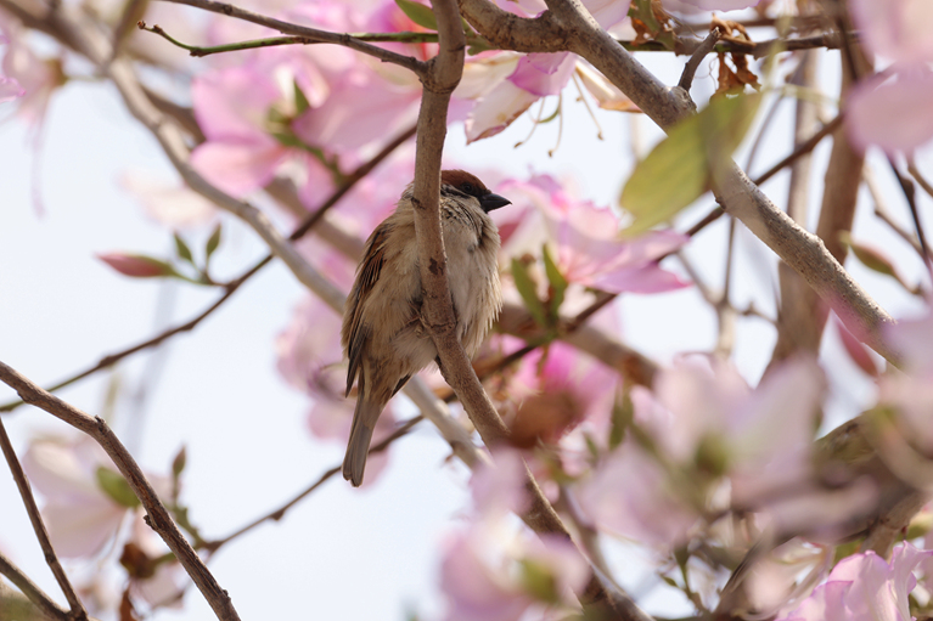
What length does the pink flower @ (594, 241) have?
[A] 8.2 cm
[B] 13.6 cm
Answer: [A]
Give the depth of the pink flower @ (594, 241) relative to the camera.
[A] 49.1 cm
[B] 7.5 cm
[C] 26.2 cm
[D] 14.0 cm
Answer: [A]
